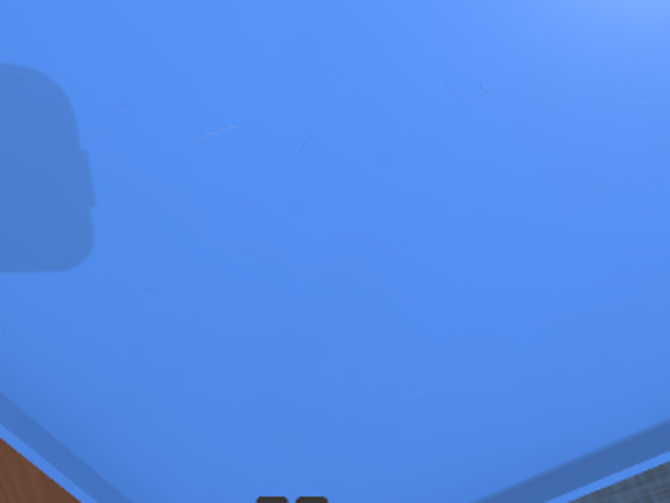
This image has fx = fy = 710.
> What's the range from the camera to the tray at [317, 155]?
17.7 cm
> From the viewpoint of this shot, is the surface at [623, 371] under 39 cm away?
yes
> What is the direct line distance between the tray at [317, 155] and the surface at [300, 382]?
7.5 cm
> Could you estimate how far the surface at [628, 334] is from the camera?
21.2 cm
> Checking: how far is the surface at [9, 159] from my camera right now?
17.4 cm
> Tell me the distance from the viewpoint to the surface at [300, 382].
21.6 cm
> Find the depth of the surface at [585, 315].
20.7 cm
